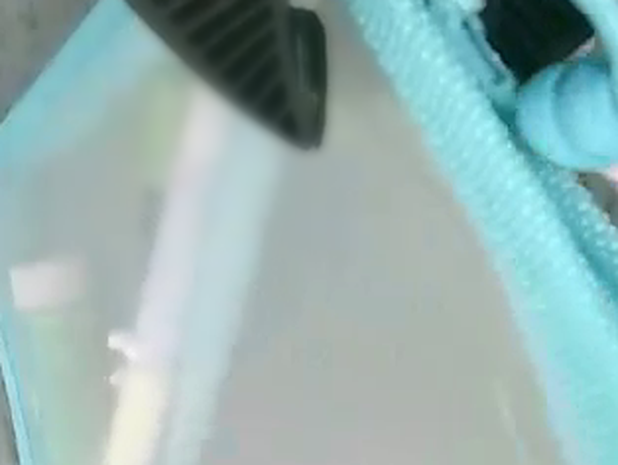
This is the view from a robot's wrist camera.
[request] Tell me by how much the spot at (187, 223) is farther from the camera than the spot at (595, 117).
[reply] 147 millimetres
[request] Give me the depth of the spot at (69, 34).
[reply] 257 millimetres
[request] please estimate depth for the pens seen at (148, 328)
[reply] 242 millimetres
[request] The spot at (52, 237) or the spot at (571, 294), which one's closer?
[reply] the spot at (571, 294)
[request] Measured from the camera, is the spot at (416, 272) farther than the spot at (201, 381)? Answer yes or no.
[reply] no
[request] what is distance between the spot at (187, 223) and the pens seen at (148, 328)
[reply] 31 millimetres
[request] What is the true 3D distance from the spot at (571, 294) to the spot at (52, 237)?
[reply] 186 millimetres
